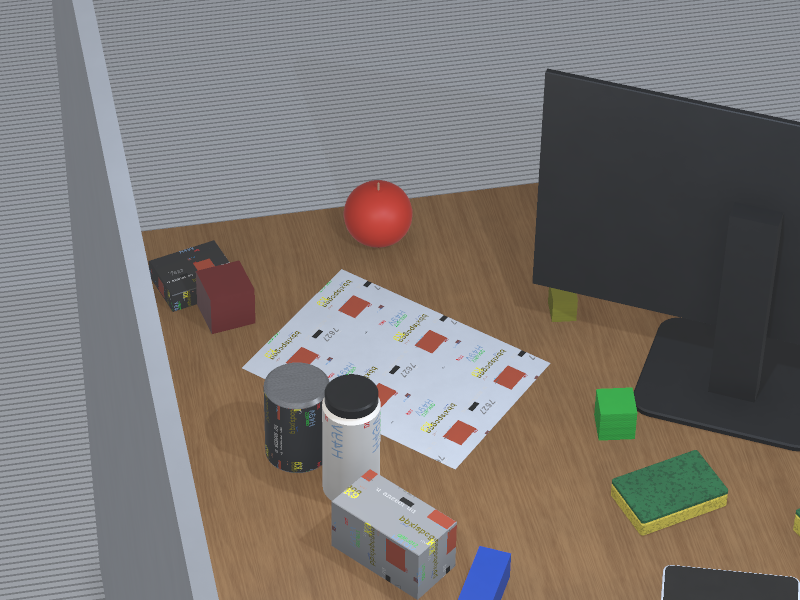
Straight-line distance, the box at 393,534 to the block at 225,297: 0.44 meters.
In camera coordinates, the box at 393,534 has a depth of 3.05 meters.
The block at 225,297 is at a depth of 3.36 meters.
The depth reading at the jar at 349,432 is 3.10 meters.
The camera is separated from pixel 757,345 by 3.24 meters.
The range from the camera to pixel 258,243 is 3.51 meters.
